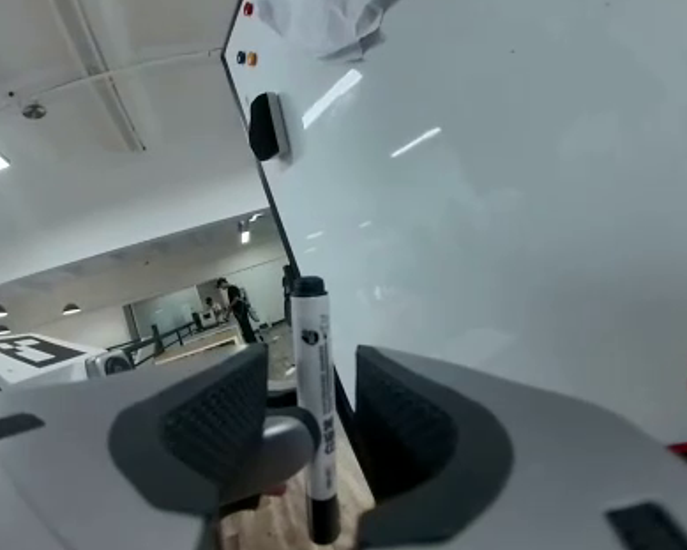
- How far is the point at 373,64 located from the marker at 309,372? Roughly is fine. Tell me briefly.
- roughly 30 centimetres
- I need the depth offset of the point at 373,64 relative to the marker at 309,372, please. Roughly is fine. Answer in a sentence.
- My estimate is 12 centimetres.
- Which one is less deep in the scene, the point at 258,236 or the point at 117,48? Answer in a sentence.
- The point at 117,48 is nearer.
